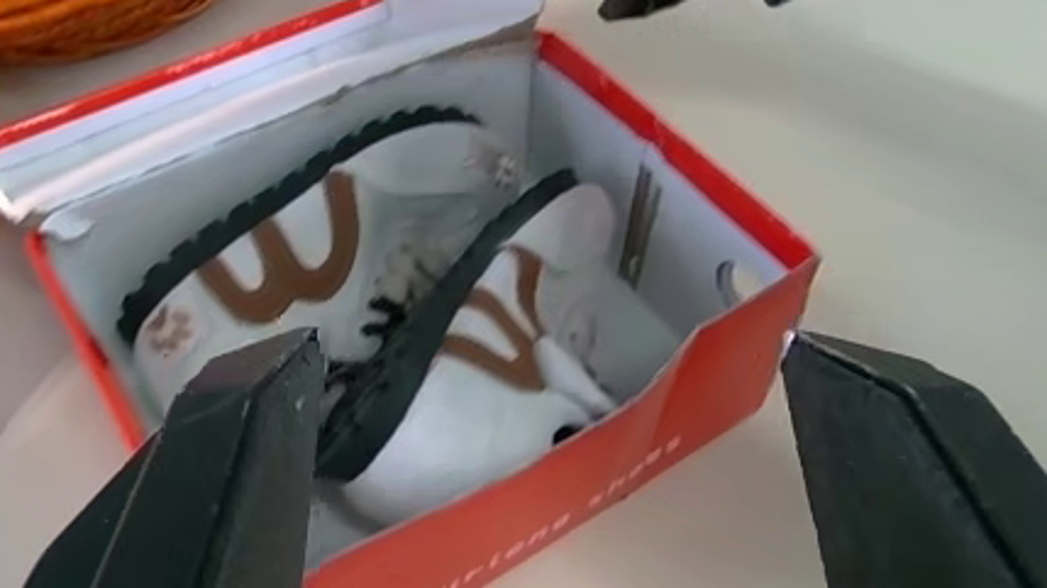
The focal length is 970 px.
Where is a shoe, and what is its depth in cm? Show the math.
Pixel: (338, 247)
Opposite edges: (144, 384), (507, 151)
Apparent span = √((507 - 144)² + (384 - 151)²) = 431 px
Real span ≈ 14.6 cm
Depth = focal length · real span / apparent span = 970 · 14.6 / 431 = 32.9 cm
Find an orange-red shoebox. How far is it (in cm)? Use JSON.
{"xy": [115, 174], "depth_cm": 30.3}
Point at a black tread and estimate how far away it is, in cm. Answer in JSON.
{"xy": [223, 230], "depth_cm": 31.5}
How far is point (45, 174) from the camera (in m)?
0.32
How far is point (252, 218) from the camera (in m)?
0.32
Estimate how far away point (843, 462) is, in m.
0.09
